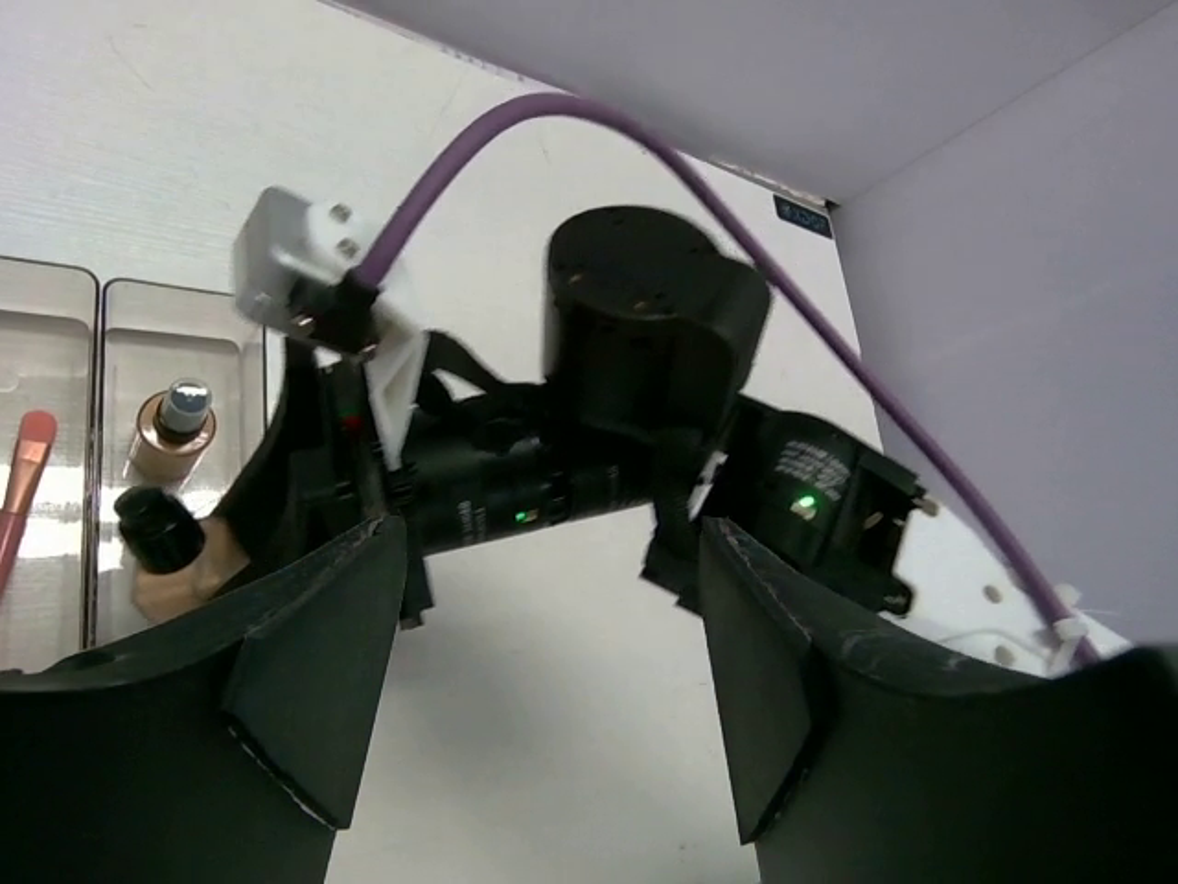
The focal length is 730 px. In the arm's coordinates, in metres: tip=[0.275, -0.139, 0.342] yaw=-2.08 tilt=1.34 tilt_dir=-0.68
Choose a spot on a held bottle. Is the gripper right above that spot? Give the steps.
Held bottle: pixel (162, 553)
Where the gripper would land: (212, 664)
Offset right in the picture ≈ -0.052 m
Offset up in the picture ≈ 0.020 m
Picture right, in the arm's axes = (cos(yaw), sin(yaw)) = (cos(-2.08), sin(-2.08)) = (-0.487, -0.873)
Picture up, in the arm's axes = (-sin(yaw), cos(yaw)) = (0.873, -0.487)
Move = offset right * picture right + offset up * picture up = -0.052 * (-0.487, -0.873) + 0.020 * (0.873, -0.487) = (0.043, 0.036) m
New position = tip + move = (0.275, -0.139) + (0.043, 0.036) = (0.318, -0.103) m
Distance to move = sqrt(0.043^2 + 0.036^2) = 0.056 m
Lined up (within 0.02 m)? 0.056 >= 0.02, so no
